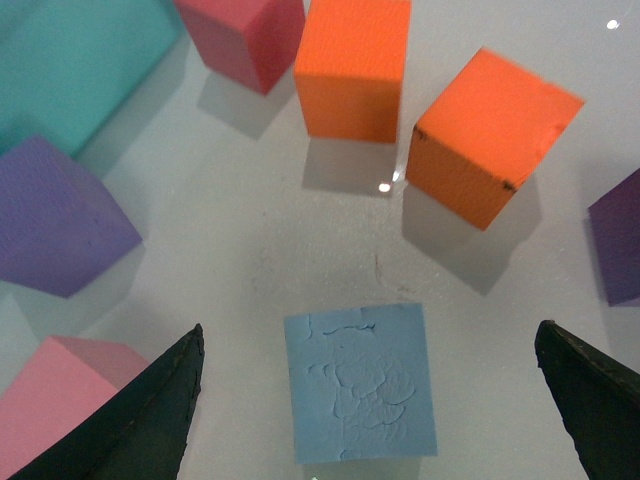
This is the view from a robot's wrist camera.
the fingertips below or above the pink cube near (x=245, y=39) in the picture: below
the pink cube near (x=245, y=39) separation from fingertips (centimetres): 20.4
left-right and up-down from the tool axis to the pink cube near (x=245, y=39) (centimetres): left 5.3 and up 5.8
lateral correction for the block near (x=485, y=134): right
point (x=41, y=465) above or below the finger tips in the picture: below
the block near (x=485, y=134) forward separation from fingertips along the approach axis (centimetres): 11.1
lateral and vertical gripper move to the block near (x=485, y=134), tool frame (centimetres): right 6.9 and up 2.1
